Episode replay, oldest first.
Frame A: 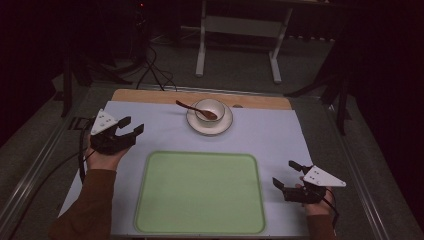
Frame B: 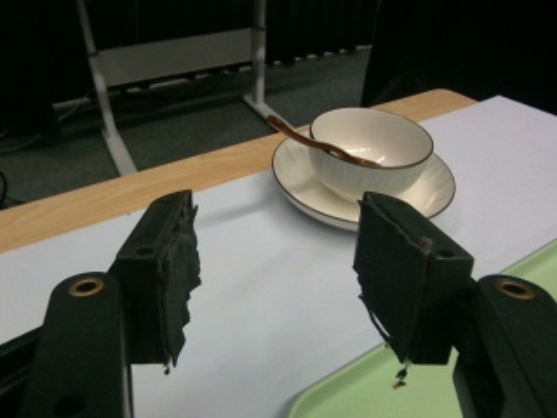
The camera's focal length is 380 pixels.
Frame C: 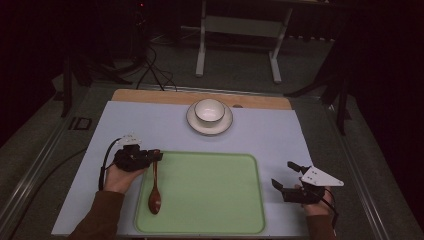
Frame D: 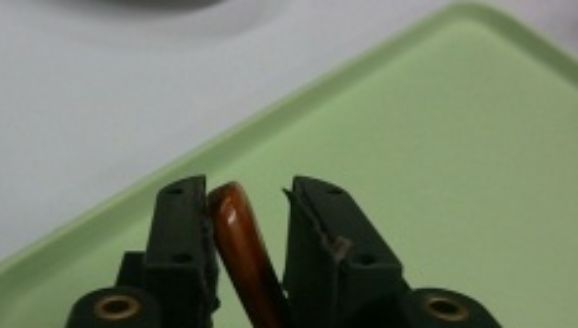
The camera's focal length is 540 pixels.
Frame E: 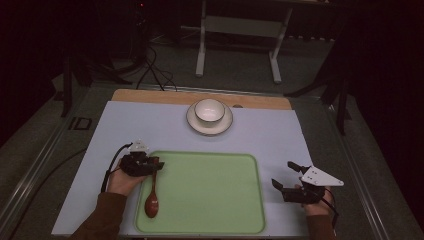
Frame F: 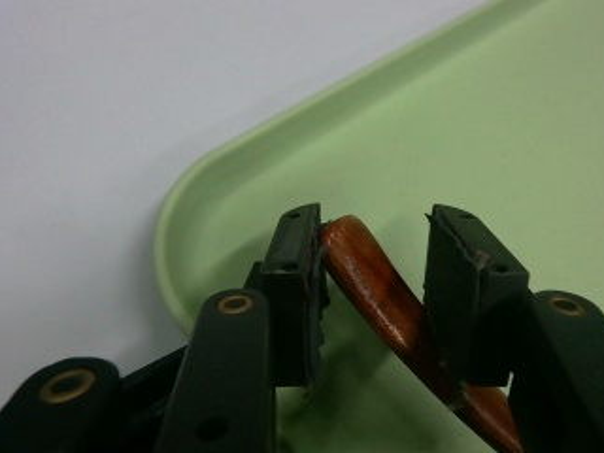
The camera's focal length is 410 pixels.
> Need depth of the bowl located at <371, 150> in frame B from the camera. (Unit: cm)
41.2
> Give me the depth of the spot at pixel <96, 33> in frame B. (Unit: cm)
154.3
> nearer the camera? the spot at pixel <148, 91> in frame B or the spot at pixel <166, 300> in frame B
spot at pixel <166, 300> in frame B
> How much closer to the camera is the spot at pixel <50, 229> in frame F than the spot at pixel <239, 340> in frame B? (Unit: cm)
15.4
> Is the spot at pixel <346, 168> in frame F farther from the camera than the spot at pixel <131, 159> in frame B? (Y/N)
N.
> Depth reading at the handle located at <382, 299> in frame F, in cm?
8.9
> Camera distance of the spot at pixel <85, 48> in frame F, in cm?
15.1
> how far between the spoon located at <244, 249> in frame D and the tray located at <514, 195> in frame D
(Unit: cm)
21.9
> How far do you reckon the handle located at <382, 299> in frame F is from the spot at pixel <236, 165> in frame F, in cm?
6.0
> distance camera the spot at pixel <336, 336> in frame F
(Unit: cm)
11.0
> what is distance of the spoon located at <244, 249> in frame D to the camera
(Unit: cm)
9.1
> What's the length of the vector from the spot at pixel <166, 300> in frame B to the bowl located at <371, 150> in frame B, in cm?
36.6
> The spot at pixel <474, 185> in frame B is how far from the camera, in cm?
44.1
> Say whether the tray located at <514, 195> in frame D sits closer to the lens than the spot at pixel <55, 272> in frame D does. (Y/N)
N.
